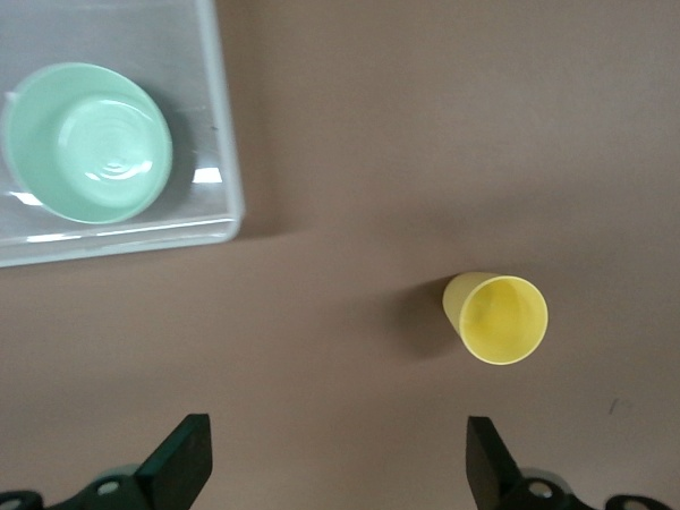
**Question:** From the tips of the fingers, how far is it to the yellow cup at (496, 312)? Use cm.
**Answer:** roughly 29.5 cm

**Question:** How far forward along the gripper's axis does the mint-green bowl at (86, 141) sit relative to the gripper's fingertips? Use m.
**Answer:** roughly 0.226 m

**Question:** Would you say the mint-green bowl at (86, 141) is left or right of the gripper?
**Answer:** left

